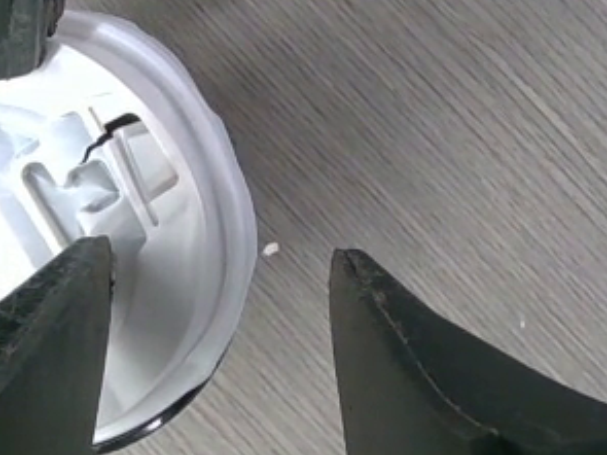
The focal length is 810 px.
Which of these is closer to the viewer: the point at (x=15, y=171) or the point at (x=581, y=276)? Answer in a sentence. Looking at the point at (x=15, y=171) and the point at (x=581, y=276), the camera sits closer to the point at (x=15, y=171).
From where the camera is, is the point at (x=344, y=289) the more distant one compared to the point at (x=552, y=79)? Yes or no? no
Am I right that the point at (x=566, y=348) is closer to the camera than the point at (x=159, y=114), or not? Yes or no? no
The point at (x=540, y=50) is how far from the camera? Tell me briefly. The depth of the point at (x=540, y=50) is 9.9 inches.
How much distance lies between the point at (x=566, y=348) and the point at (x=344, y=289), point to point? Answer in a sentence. The segment joining the point at (x=566, y=348) and the point at (x=344, y=289) has a length of 6.1 inches.
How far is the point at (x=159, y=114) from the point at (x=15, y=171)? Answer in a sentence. The straight-line distance between the point at (x=159, y=114) and the point at (x=15, y=171) is 1.2 inches.
